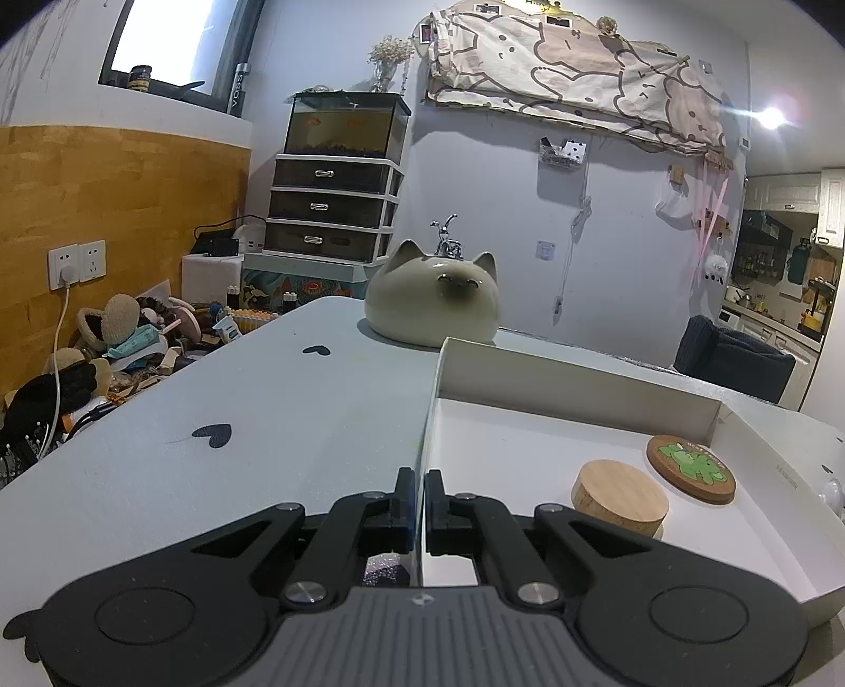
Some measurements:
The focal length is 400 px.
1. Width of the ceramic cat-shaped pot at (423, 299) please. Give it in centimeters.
10.9
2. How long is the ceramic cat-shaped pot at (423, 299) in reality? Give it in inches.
6.4
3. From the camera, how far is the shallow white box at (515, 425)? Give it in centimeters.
32.2
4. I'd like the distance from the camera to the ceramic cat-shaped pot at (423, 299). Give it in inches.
17.7
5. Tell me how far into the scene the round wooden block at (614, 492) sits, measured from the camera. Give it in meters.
0.222
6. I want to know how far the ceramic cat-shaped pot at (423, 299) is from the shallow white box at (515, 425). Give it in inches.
7.8
